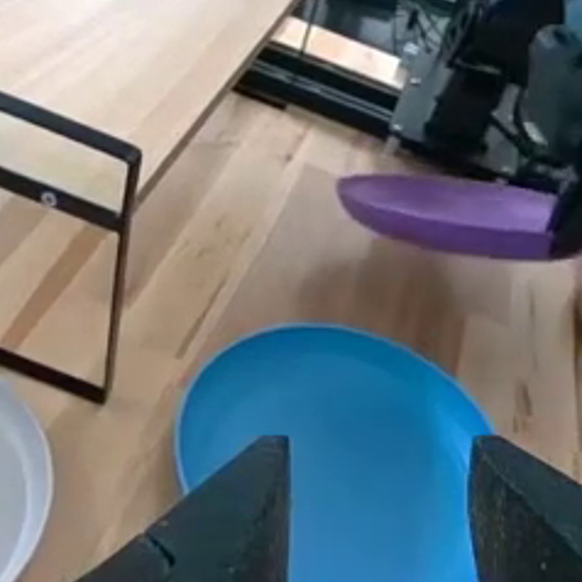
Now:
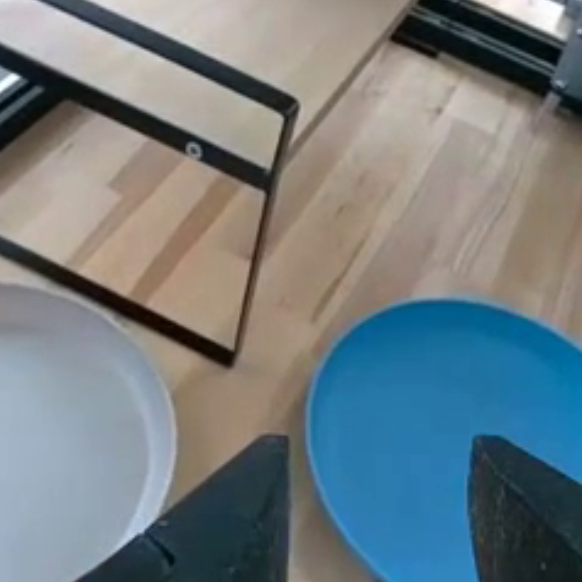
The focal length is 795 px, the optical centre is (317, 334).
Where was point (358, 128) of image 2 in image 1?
[213, 177]
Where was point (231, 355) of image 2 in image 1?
[101, 393]
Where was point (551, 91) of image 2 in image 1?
[391, 135]
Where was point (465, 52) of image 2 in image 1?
[310, 103]
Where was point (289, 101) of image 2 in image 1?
[133, 150]
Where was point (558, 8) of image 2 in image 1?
[394, 61]
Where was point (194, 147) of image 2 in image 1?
[49, 196]
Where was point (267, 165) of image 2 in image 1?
[118, 208]
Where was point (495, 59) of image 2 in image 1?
[337, 108]
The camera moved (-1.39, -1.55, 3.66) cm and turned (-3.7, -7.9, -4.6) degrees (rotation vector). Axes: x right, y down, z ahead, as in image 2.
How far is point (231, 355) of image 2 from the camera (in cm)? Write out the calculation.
Match in image 1: (101, 393)
Lens distortion: small
Corrected for the turn = (101, 393) rotated by (3.7, 7.9, 4.6) degrees = (214, 328)
Shift in y = 328 - 355 = -27 px
Pixels from centre = 328 - 334 = -6 px
Depth = (focal length × move down - pixels from centre × move ahead) / shift = (795 × (-1.55) - (-6) × 3.66) / (-27) = (-1232.25 - (-21.96)) / (-27) = -1210.29 / (-27) = 44.8 cm
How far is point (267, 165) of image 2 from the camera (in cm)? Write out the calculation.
Match in image 1: (118, 208)
Lens distortion: small
Corrected for the turn = (118, 208) rotated by (3.7, 7.9, 4.6) degrees = (242, 147)
Shift in x = 242 - 267 = -25 px
Pixels from centre = 242 - 317 = -75 px
Depth = (focal length × move right - pixels from centre × move ahead) / shift = (795 × (-1.39) - (-75) × 3.66) / (-25) = (-1105.05 - (-274.5)) / (-25) = -830.55 / (-25) = 33.2 cm
